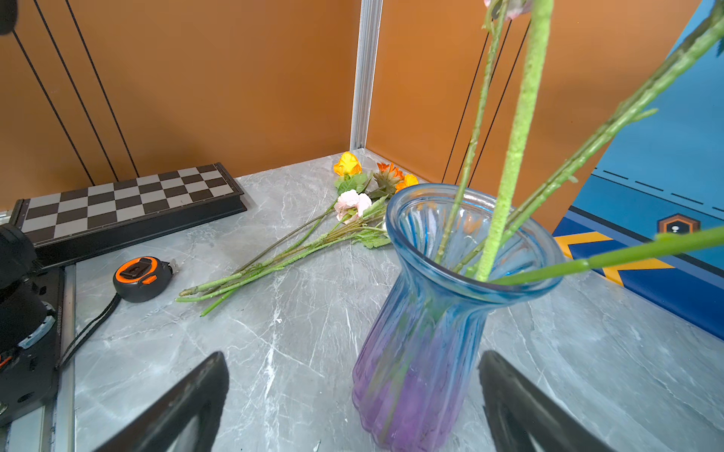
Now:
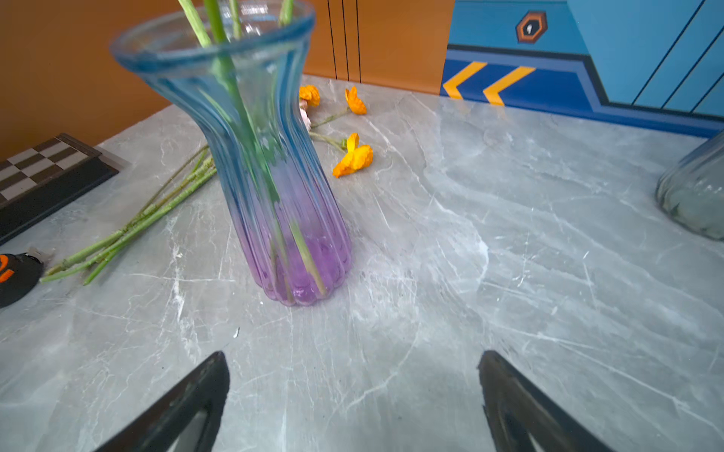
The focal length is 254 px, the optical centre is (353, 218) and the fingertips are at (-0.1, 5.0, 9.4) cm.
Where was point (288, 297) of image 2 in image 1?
[384, 439]
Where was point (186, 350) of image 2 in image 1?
[266, 439]
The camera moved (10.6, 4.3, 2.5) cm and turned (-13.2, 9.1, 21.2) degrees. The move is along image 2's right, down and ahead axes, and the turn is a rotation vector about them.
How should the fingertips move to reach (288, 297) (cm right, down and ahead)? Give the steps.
Match in image 1: (384, 439)
Lens distortion: small
With the camera's turn undone = (384, 439) rotated by (13.2, -9.1, -21.2) degrees = (398, 335)
Disparity in x = 398 - 288 = 110 px
Pixels from centre = 398 - 353 = 45 px
Depth = (focal length × move right - pixels from centre × move ahead) / disparity = (254 × 10.6 - 45 × 2.5) / 110 = (2692.4 - 112.5) / 110 = 2579.9 / 110 = 23.5 cm
Right of the camera ≈ -6.0 cm
Down from the camera ≈ 6.9 cm
From the fingertips = (right, down, depth) - fingertips = (-6.0, 6.9, 23.5) - (-0.1, 5.0, 9.4) = (-5.9, 1.9, 14.1) cm
Between the fingers? no
